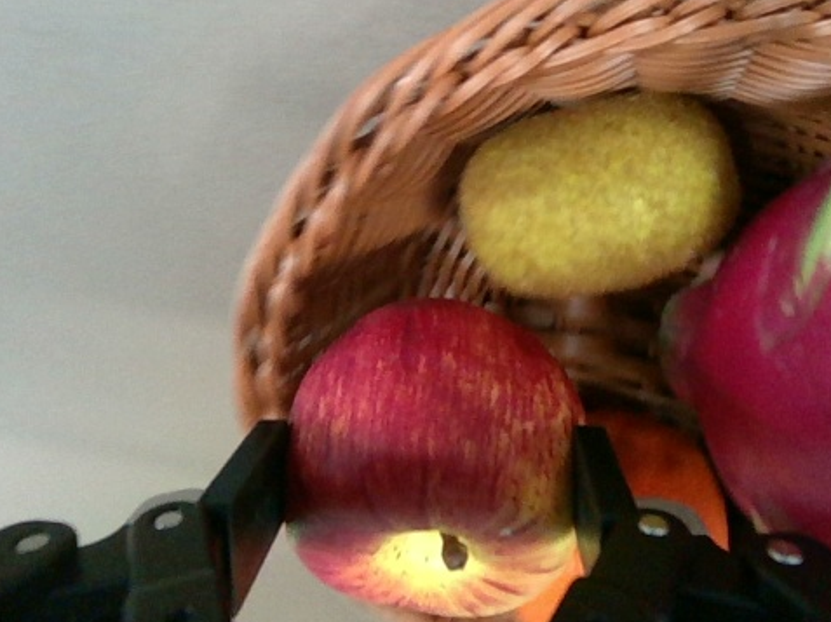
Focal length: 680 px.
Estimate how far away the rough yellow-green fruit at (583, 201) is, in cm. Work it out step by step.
Physical size ≈ 6.4 cm
Edge pixels: (467, 233), (733, 162)
Size in pixels = √((733 − 467)² + (233 − 162)²) = 275 px
Depth = focal length × physical size ÷ size in pixels = 680 × 6.4 ÷ 275 = 15.8 cm
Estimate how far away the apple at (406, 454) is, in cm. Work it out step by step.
Physical size ≈ 5.9 cm
Edge pixels: (289, 448), (568, 464)
Size in pixels = √((568 − 289)² + (464 − 448)²) = 279 px
Depth = focal length × physical size ÷ size in pixels = 680 × 5.9 ÷ 279 = 14.4 cm
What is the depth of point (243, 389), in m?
0.186
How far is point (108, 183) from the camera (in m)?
0.244
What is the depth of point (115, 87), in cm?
22.8
